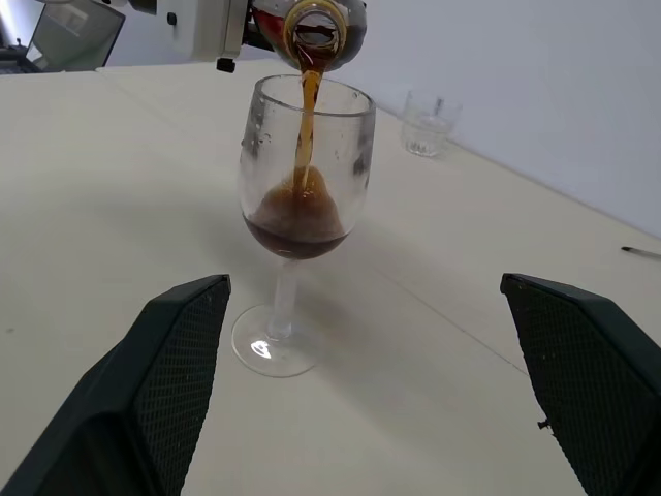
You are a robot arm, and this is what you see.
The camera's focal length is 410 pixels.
(1) Relative to the camera, is the short tumbler located at (430, 123) nearer than the drink located at (303, 133)?
Solution: No
(2) Relative to the camera, is the surface at (135, 363) nearer than the surface at (593, 200)?
Solution: Yes
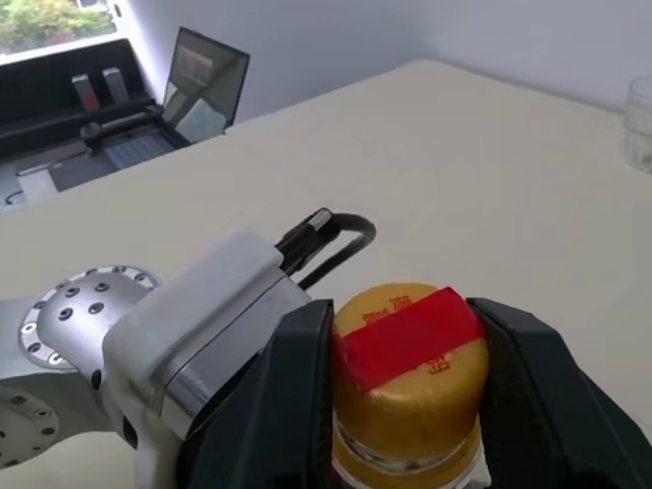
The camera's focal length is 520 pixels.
(3) Relative to the camera, is the surface at (249, 260) nearer than the yellow cap located at (406, 343)?
Solution: No
(4) Relative to the camera, is the surface at (493, 402) nearer than the surface at (84, 342)?
Solution: Yes
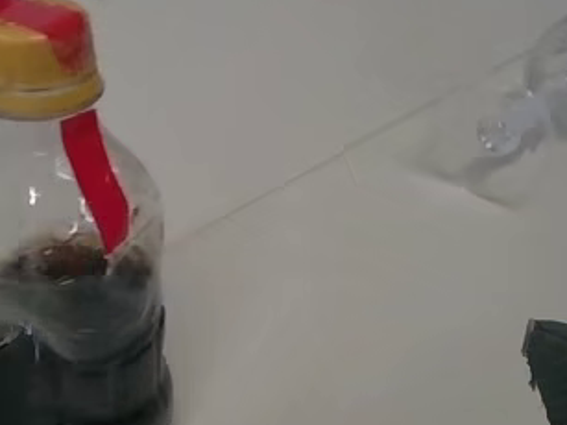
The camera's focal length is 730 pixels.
(5) Relative to the camera, is the surface at (543, 381) nearer than the dark drink located at (87, 387)?
Solution: Yes
(6) Relative to the camera, is the surface at (144, 416) nearer than the surface at (263, 405)?
Solution: Yes
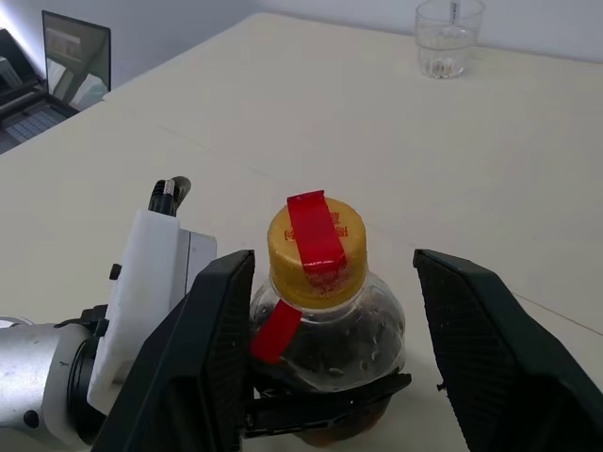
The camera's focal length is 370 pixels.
(7) Relative to the camera, is the surface at (151, 218) nearer than the yellow cap located at (300, 282)?
Solution: No
(8) Relative to the camera, is the surface at (323, 266) nearer than the surface at (174, 260)?
Solution: Yes
